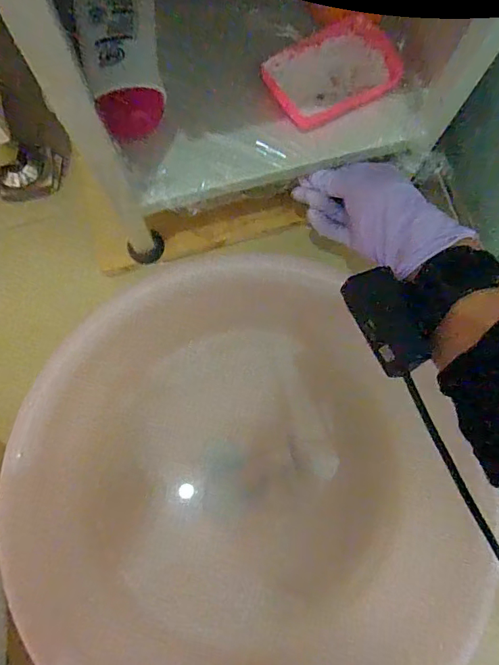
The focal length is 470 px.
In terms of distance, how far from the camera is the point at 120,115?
38.2 cm

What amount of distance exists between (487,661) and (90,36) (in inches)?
27.11

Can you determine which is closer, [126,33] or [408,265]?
[408,265]

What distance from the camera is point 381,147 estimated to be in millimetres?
416

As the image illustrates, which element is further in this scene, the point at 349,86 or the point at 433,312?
the point at 349,86

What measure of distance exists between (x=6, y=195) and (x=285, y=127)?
0.332m

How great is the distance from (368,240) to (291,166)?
10.1cm

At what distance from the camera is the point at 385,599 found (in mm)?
408

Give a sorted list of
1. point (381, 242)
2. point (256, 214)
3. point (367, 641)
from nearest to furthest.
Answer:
point (381, 242), point (367, 641), point (256, 214)

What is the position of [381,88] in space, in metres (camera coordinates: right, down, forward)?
(0.117, -0.216, 0.415)

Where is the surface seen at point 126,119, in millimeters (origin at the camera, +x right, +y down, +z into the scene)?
(-101, -175, 384)

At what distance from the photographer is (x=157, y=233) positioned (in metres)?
0.491

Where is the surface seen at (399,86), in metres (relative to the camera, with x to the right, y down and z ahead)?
(0.135, -0.221, 0.419)

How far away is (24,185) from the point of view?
20.81 inches

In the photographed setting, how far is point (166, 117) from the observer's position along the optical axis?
398mm

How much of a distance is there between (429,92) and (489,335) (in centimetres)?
25.9

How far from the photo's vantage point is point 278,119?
40.9 cm

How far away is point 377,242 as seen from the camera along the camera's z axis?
1.163ft

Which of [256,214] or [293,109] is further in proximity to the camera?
[256,214]

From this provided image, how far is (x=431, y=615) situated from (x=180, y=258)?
0.403 m

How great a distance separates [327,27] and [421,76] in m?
0.094

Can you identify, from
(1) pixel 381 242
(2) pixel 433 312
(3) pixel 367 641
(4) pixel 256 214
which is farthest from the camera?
(4) pixel 256 214

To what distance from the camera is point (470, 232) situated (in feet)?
1.028
